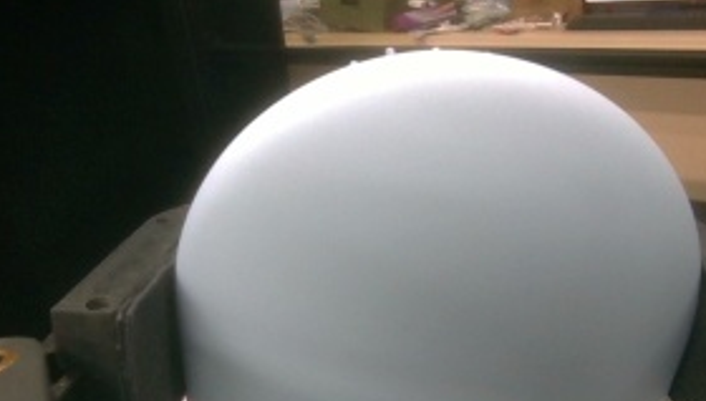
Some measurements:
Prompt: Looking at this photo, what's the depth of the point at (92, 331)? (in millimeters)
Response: 68 mm, roughly.

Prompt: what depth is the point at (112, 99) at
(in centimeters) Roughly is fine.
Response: The camera is 132 cm from the point at (112, 99).

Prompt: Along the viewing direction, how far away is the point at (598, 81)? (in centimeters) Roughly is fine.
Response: Its depth is about 146 cm.

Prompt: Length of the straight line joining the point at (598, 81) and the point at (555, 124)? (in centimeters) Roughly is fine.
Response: ~156 cm

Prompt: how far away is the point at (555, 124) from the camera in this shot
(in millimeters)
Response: I'd estimate 70 mm.

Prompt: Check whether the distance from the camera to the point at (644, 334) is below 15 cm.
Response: yes

